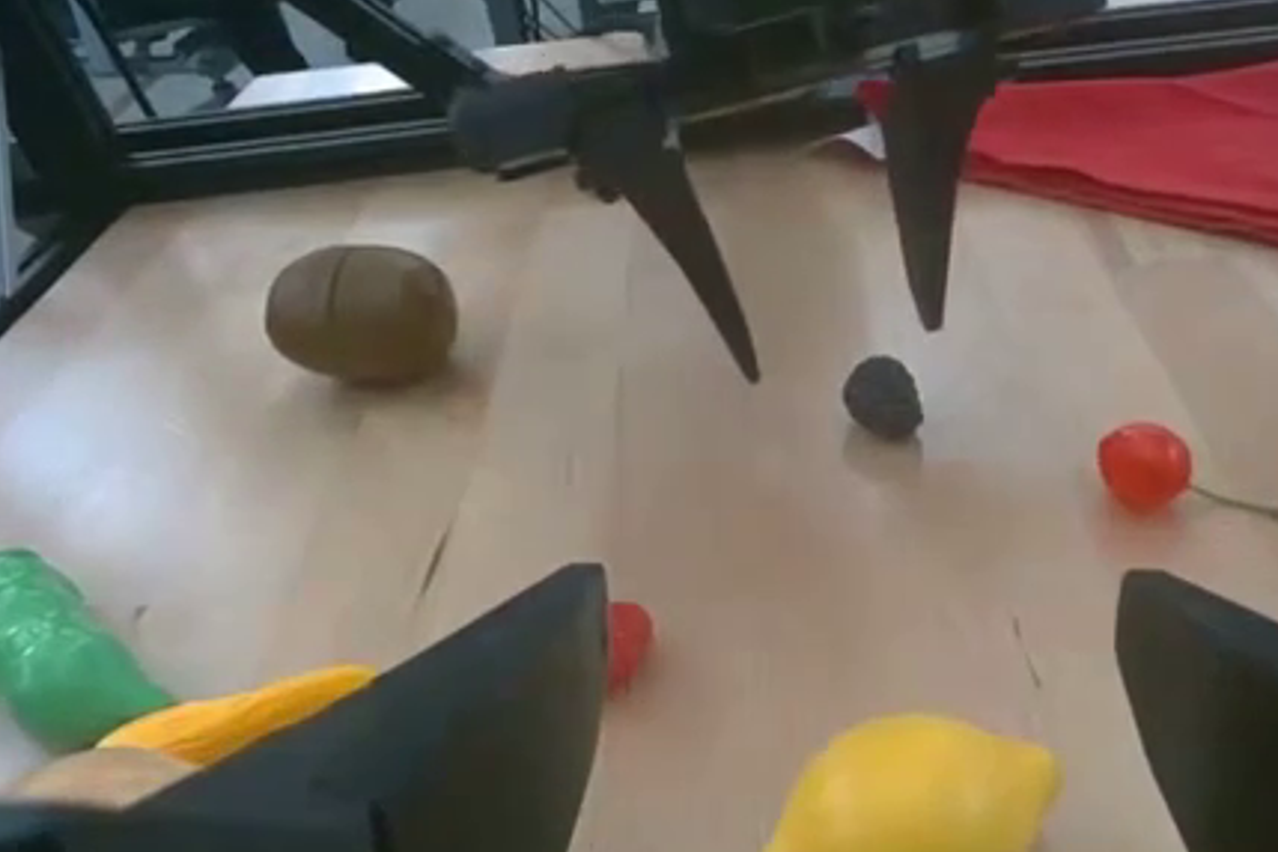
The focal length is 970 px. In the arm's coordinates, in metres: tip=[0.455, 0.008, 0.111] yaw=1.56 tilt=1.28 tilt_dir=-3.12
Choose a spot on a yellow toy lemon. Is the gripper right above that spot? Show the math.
Yellow toy lemon: pixel (907, 820)
Spot straight below the gripper: below the picture
Offset right in the picture: about 0.005 m
Offset up in the picture: about 0.026 m
Picture right, in the arm's axes = (cos(yaw), sin(yaw)) = (cos(1.56), sin(1.56)) = (0.011, 1.000)
Picture up, in the arm's axes = (-sin(yaw), cos(yaw)) = (-1.000, 0.011)
Move = offset right * picture right + offset up * picture up = 0.005 * (0.011, 1.000) + 0.026 * (-1.000, 0.011) = (-0.026, 0.005) m
Goal = tip + move = (0.455, 0.008) + (-0.026, 0.005) = (0.429, 0.013) m
Distance to move = sqrt((-0.026)^2 + 0.005^2) = 0.026 m
Lined up (within 0.02 m)? 0.026 >= 0.02, so no
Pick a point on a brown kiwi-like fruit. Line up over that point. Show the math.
Brown kiwi-like fruit: pixel (361, 314)
Spot straight below the gripper: below the picture
Offset right in the picture: about -0.165 m
Offset up in the picture: about 0.225 m
Picture right, in the arm's axes = (cos(yaw), sin(yaw)) = (cos(1.56), sin(1.56)) = (0.011, 1.000)
Picture up, in the arm's axes = (-sin(yaw), cos(yaw)) = (-1.000, 0.011)
Move = offset right * picture right + offset up * picture up = -0.165 * (0.011, 1.000) + 0.225 * (-1.000, 0.011) = (-0.227, -0.163) m
Goal = tip + move = (0.455, 0.008) + (-0.227, -0.163) = (0.228, -0.155) m
Distance to move = sqrt((-0.227)^2 + (-0.163)^2) = 0.279 m
Lined up already (within 0.02 m)? 0.279 >= 0.02, so no
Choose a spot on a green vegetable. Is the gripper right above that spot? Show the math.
Green vegetable: pixel (31, 644)
Spot straight below the gripper: below the picture
Offset right in the picture: about -0.213 m
Offset up in the picture: about 0.092 m
Picture right, in the arm's axes = (cos(yaw), sin(yaw)) = (cos(1.56), sin(1.56)) = (0.011, 1.000)
Picture up, in the arm's axes = (-sin(yaw), cos(yaw)) = (-1.000, 0.011)
Move = offset right * picture right + offset up * picture up = -0.213 * (0.011, 1.000) + 0.092 * (-1.000, 0.011) = (-0.094, -0.212) m
Goal = tip + move = (0.455, 0.008) + (-0.094, -0.212) = (0.361, -0.204) m
Distance to move = sqrt((-0.094)^2 + (-0.212)^2) = 0.232 m
Lined up (within 0.02 m)? 0.232 >= 0.02, so no
